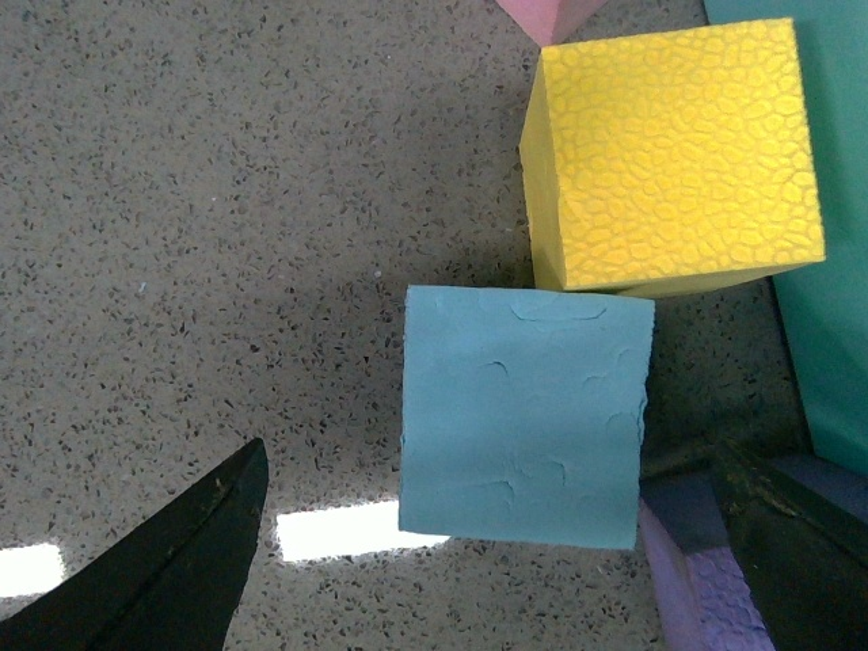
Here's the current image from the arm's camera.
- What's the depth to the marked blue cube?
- around 4.5 inches
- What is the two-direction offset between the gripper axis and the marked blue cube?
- right by 0.4 inches; up by 0.1 inches
